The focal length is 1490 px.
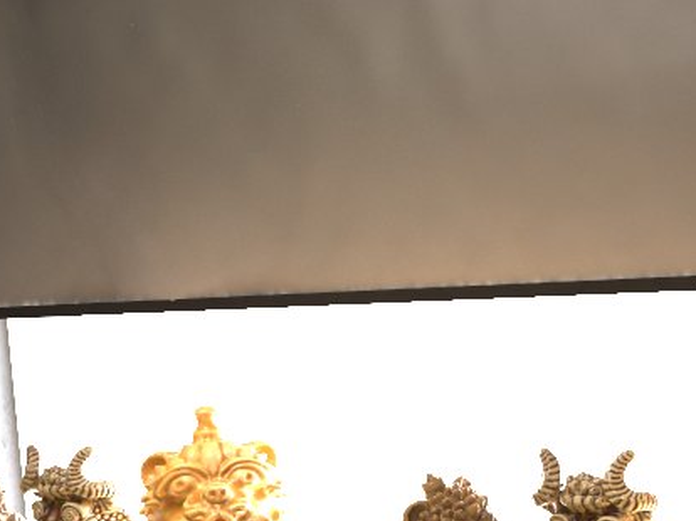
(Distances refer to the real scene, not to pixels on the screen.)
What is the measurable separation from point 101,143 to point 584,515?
65.0 inches

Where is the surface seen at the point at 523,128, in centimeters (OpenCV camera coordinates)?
(36, -27, 302)

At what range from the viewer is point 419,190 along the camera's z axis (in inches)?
124

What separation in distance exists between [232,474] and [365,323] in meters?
0.97

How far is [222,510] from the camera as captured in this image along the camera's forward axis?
262 centimetres

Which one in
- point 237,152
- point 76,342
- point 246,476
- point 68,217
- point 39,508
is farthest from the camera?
point 76,342

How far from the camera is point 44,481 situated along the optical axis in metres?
2.86

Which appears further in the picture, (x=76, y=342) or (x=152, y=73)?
(x=76, y=342)

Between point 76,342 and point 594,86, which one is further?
point 76,342

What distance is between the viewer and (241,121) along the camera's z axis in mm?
3345

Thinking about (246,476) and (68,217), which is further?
(68,217)

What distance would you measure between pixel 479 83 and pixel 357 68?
0.29 meters

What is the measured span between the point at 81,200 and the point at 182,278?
0.35 m

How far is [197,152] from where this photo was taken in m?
3.40

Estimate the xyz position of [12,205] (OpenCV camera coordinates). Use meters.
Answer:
(-0.81, -0.13, 3.69)

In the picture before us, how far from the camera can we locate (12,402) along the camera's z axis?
13.5ft

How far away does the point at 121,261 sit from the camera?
355cm

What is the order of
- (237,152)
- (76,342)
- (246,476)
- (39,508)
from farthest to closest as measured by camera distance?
1. (76,342)
2. (237,152)
3. (39,508)
4. (246,476)

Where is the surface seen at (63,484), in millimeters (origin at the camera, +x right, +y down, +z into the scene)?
(-535, 424, 2849)

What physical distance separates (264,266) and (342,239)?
214 mm

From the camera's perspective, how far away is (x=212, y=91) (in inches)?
133

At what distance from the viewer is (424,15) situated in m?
3.12

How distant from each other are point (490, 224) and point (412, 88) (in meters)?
0.33
